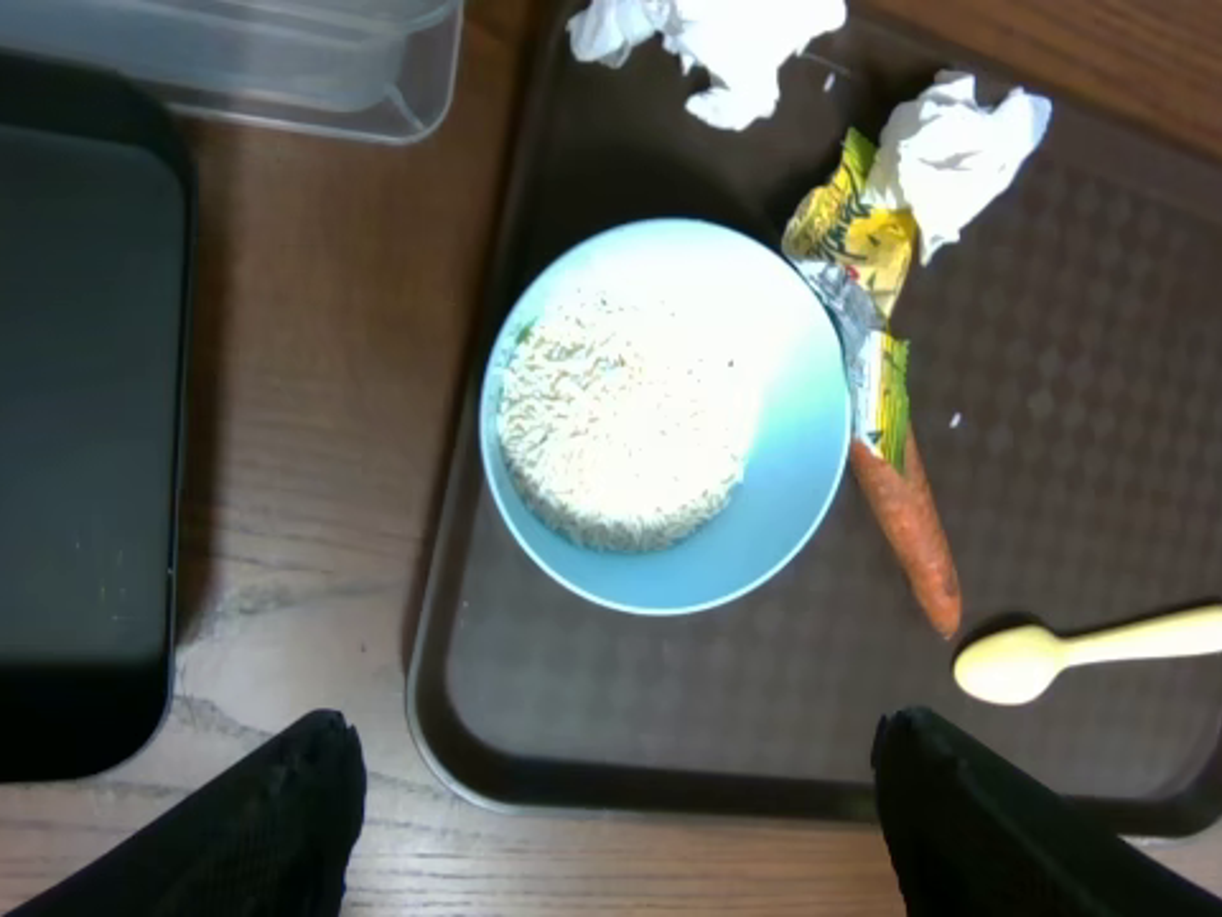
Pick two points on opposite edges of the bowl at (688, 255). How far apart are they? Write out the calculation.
True size: about 12.1 cm
Edges: (664, 220), (664, 615)
Size in pixels = 615 - 220 = 395 px
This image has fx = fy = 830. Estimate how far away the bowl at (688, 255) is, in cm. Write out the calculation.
Depth = focal length * true size / size in pixels = 830 * 12.1 / 395 = 25.4 cm
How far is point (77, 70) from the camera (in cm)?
21.7
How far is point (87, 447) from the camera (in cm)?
24.7
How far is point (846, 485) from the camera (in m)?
0.322
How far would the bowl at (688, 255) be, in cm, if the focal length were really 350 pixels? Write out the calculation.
Depth = focal length * true size / size in pixels = 350 * 12.1 / 395 = 10.7 cm
